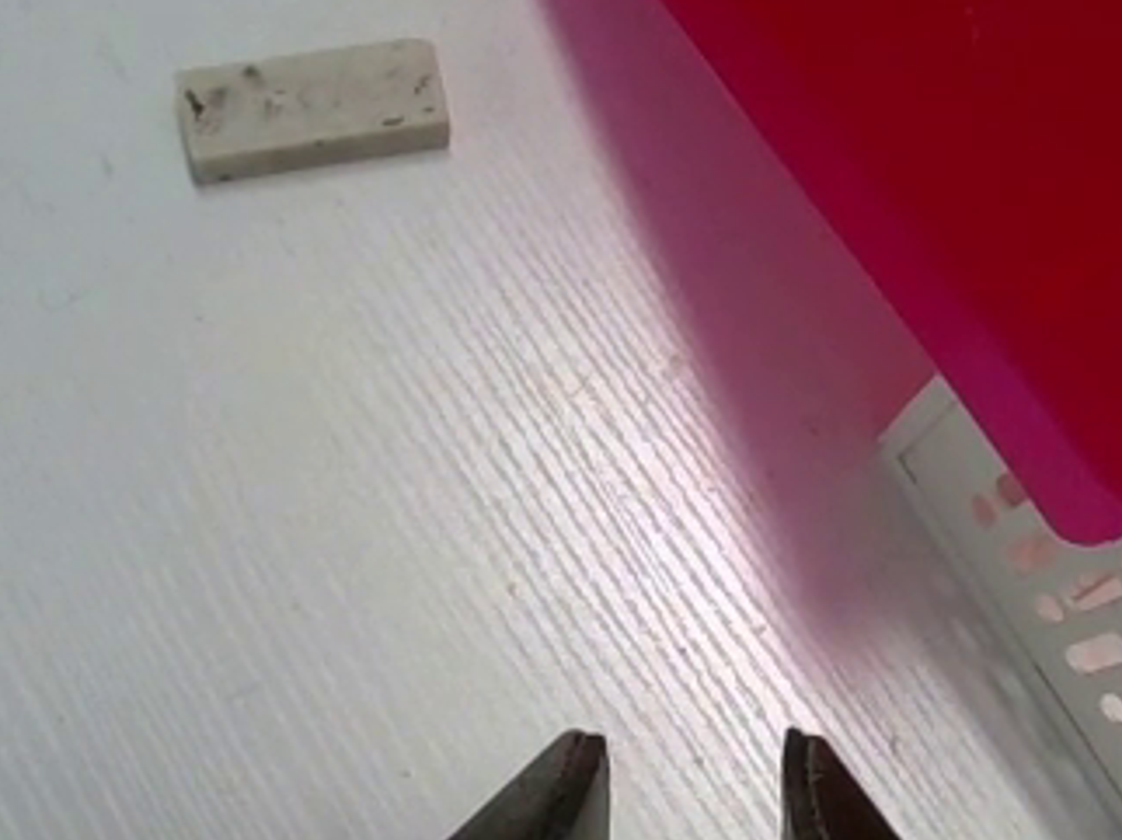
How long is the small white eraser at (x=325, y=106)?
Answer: close to 2.1 inches
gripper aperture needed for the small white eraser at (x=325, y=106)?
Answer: About 0.9 inches.
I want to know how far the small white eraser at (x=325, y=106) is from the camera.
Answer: About 11.3 inches.
